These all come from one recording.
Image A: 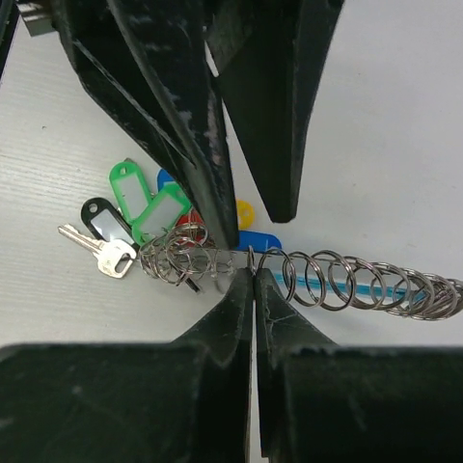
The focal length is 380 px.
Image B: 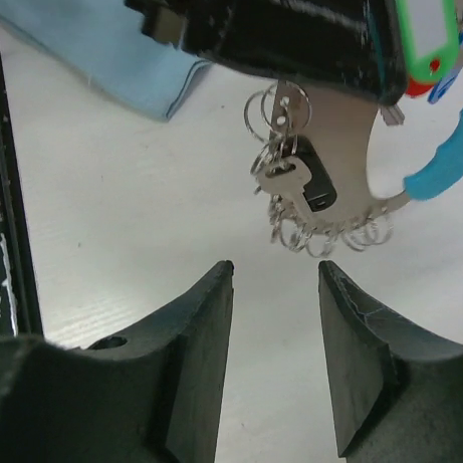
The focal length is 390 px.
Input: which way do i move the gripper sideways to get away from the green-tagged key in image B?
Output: left
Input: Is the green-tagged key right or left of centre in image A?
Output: left
